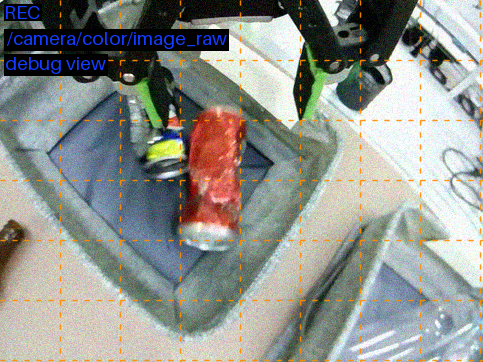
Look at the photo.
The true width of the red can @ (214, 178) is 1.6 inches.
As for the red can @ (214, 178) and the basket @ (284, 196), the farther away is the basket.
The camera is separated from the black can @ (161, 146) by 9.9 inches.
